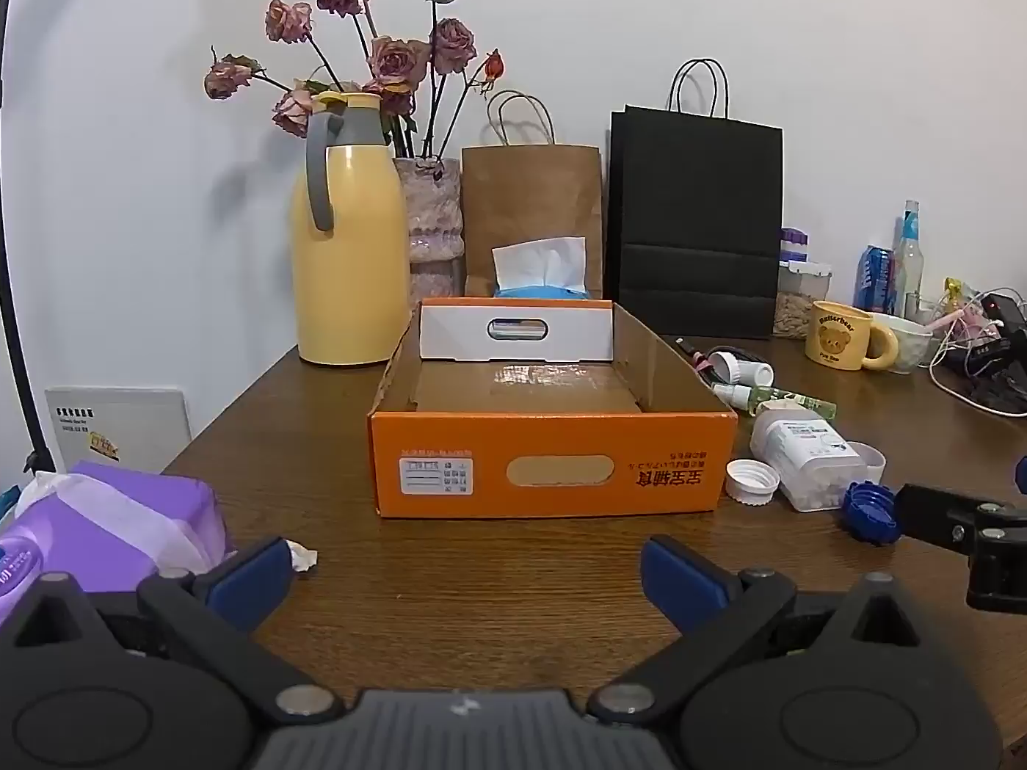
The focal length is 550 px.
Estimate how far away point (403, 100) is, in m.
0.608
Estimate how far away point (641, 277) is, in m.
0.741
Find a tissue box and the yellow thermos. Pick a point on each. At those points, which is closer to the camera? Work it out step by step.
Tissue box: pixel (541, 275), depth ≈ 74.3 cm
Yellow thermos: pixel (348, 260), depth ≈ 57.4 cm
Compare the depths: 57.4 < 74.3
Closer: yellow thermos
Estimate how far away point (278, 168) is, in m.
0.831
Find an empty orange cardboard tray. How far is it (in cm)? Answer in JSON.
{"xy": [548, 462], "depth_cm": 32.0}
